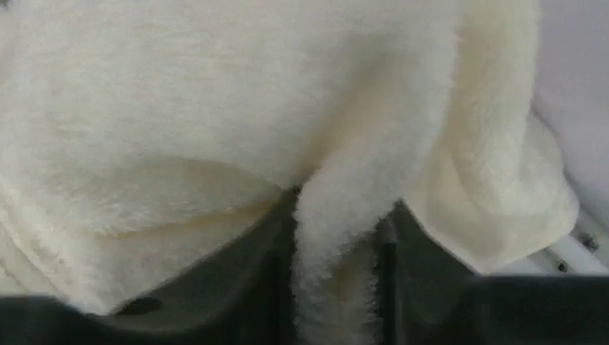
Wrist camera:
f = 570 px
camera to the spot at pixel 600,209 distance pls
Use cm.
22.0 cm

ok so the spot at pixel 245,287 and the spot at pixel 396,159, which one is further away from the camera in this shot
the spot at pixel 396,159

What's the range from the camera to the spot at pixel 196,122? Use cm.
13.7 cm

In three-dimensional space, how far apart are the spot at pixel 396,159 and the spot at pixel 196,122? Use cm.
4.8 cm

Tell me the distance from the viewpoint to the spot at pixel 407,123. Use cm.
12.4 cm

